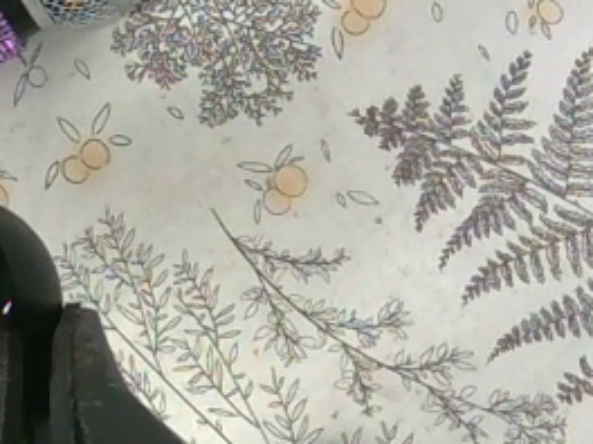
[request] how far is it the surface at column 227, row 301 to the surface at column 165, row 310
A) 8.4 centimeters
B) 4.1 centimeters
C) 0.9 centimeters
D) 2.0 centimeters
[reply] D) 2.0 centimeters
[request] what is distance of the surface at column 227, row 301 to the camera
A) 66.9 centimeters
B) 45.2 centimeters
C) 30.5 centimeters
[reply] C) 30.5 centimeters
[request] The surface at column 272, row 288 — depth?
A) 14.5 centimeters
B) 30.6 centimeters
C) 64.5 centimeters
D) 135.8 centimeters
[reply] B) 30.6 centimeters
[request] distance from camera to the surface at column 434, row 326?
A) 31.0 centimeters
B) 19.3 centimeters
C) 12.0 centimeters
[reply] A) 31.0 centimeters
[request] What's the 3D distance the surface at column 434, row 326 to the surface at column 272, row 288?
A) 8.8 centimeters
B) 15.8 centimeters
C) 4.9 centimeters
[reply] C) 4.9 centimeters
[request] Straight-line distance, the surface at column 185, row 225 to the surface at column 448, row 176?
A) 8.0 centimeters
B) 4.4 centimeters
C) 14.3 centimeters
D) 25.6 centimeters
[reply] A) 8.0 centimeters
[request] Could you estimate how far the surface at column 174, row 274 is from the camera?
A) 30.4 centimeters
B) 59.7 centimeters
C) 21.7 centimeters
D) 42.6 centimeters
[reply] A) 30.4 centimeters
